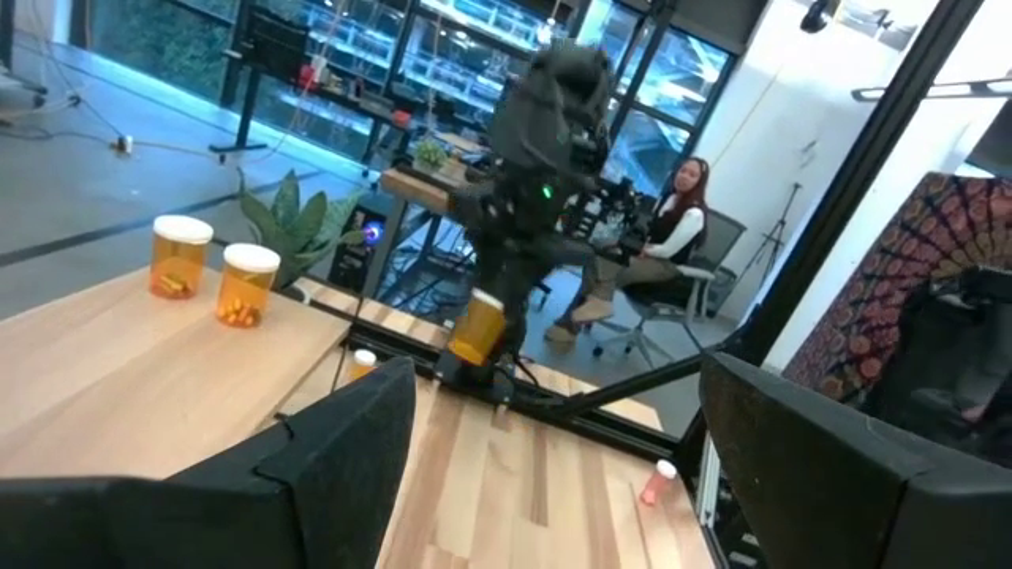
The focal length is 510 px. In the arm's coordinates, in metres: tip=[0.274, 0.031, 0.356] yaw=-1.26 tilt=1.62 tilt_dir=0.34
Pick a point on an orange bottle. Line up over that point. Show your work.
Orange bottle: pixel (478, 326)
Spot straight below the gripper: below the picture
Offset right in the picture ≈ 0.009 m
Offset up in the picture ≈ 0.406 m
Picture right, in the arm's axes = (cos(yaw), sin(yaw)) = (cos(-1.26), sin(-1.26)) = (0.306, -0.952)
Picture up, in the arm's axes = (-sin(yaw), cos(yaw)) = (0.952, 0.306)
Move = offset right · picture right + offset up · picture up = 0.009 · (0.306, -0.952) + 0.406 · (0.952, 0.306) = (0.389, 0.116) m
Goal = tip + move = (0.274, 0.031) + (0.389, 0.116) = (0.663, 0.147) m
Length of the move = √(0.389² + 0.116²) = 0.406 m
Lined up before the move (within 0.02 m)? 0.406 ≥ 0.02, so no
